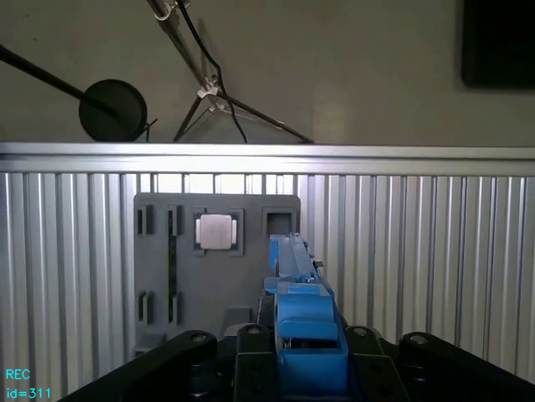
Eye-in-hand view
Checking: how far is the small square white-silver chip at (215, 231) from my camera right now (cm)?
40.2
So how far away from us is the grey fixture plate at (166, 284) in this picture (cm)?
39.6
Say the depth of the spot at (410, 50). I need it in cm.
125.5
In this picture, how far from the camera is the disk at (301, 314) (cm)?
11.4
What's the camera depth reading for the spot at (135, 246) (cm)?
40.7
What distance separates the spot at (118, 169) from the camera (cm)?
41.2
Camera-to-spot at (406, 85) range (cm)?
125.3
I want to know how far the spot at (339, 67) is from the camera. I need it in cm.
124.1
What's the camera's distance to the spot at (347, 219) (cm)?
43.0
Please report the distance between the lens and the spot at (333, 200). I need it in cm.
42.9
